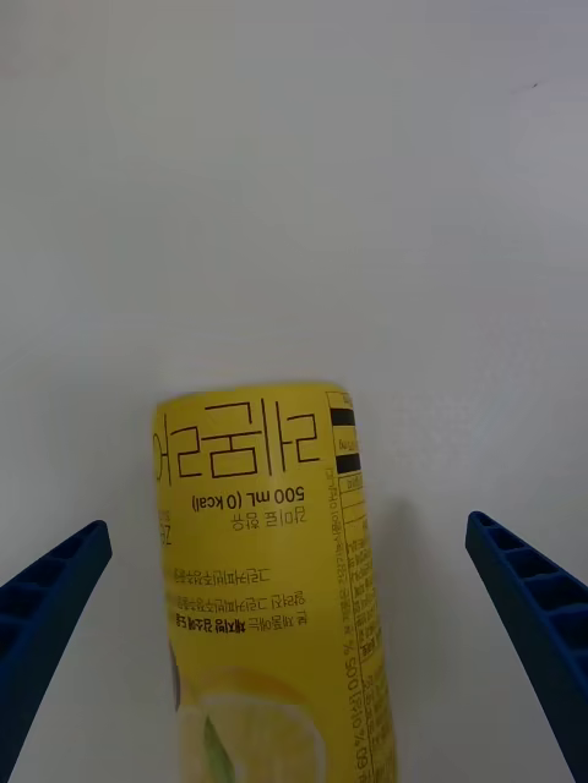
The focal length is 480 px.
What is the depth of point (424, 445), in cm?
17.7
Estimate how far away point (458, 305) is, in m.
0.182
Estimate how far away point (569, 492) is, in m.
0.168
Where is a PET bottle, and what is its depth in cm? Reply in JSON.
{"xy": [263, 587], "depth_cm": 12.0}
